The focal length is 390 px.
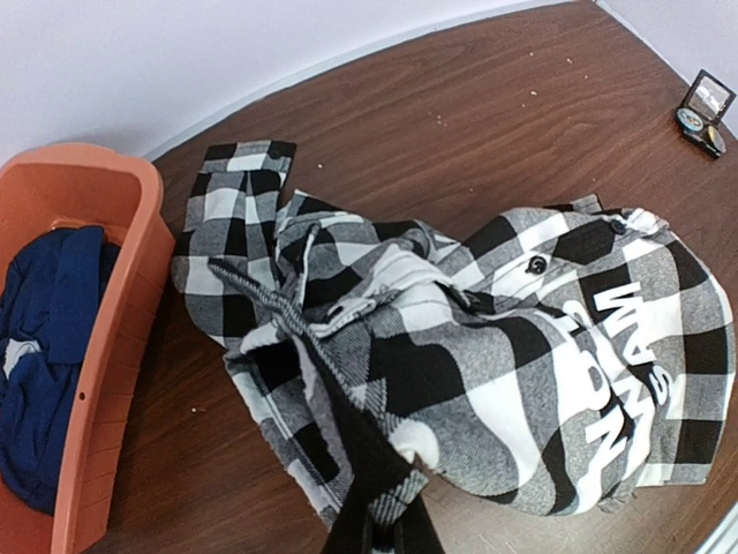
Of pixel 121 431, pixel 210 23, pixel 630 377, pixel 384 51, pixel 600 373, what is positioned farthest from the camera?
pixel 384 51

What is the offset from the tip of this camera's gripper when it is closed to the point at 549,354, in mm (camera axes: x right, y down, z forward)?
(81, -21, 80)

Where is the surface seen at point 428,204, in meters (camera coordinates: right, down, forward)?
(0.048, -0.081, 0.366)

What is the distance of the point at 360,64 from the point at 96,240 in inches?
14.62

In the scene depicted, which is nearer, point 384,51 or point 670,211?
point 670,211

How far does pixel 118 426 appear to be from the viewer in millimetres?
274

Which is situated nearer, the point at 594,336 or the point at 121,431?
the point at 594,336

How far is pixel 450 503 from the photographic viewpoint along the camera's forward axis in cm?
28.1

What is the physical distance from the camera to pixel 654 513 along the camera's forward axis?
264 millimetres

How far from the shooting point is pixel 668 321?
23.3 cm

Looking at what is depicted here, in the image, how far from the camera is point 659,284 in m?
0.227

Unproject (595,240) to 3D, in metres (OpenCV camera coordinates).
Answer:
(0.143, -0.032, 0.228)

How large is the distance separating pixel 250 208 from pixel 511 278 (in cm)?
24.0

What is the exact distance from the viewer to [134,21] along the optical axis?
270 millimetres

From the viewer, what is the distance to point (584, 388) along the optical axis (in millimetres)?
180

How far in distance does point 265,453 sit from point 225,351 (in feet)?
0.315

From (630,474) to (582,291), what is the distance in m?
0.134

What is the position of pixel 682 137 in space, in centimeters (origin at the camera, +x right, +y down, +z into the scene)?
(42.5, -21.1, 40.2)

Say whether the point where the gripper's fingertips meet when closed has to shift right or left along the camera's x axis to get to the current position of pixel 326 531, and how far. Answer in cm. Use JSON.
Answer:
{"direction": "left", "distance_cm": 4.4}

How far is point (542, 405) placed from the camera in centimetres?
16.4

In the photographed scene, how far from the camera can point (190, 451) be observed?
0.296m

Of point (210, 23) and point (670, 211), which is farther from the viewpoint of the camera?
point (670, 211)

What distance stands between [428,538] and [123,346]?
0.300 meters

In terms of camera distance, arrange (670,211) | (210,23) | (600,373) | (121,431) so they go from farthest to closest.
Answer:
(670,211)
(210,23)
(121,431)
(600,373)

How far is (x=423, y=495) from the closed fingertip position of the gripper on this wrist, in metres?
0.226

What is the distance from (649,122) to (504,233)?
1.263 feet

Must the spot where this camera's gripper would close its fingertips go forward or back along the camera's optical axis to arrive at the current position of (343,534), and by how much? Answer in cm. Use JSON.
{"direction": "back", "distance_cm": 2.9}
